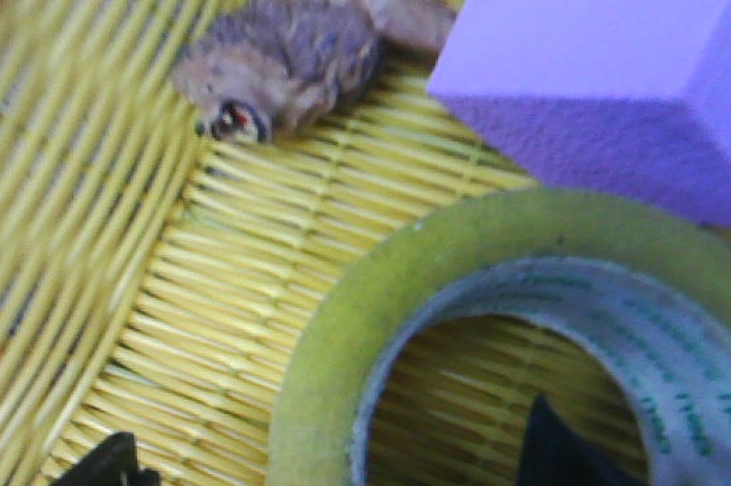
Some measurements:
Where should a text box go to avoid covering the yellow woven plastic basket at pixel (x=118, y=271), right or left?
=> right
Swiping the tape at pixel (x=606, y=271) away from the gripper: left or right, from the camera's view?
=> right
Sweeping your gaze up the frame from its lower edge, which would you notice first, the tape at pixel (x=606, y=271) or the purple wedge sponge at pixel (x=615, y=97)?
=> the tape
